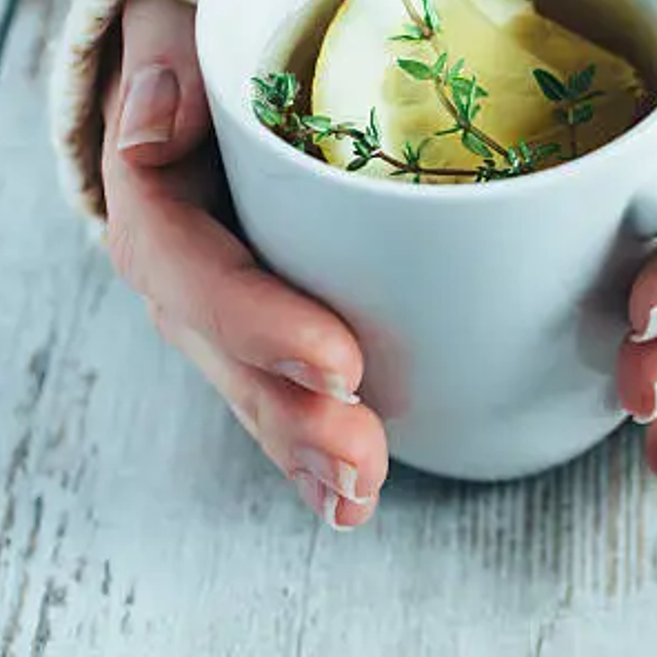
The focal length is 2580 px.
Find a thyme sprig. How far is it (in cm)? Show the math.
Position in the image: (438, 78)
Edge pixels: (256, 78), (593, 109)
Size in the image = sqrt((593 - 256)^2 + (109 - 78)^2) = 338 px
Actual size: about 5.5 cm
Distance = focal length * actual size / size in the image = 2580 * 5.5 / 338 = 42.0 cm
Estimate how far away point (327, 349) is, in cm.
42.7
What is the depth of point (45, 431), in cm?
50.0
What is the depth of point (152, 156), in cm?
45.7
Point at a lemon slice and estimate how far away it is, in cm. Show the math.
Position in the image: (484, 56)
Edge pixels: (320, 56), (644, 92)
Size in the image = sqrt((644 - 320)^2 + (92 - 56)^2) = 326 px
Actual size: about 5.5 cm
Distance = focal length * actual size / size in the image = 2580 * 5.5 / 326 = 43.5 cm
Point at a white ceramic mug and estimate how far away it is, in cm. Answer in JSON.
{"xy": [509, 247], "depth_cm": 40.8}
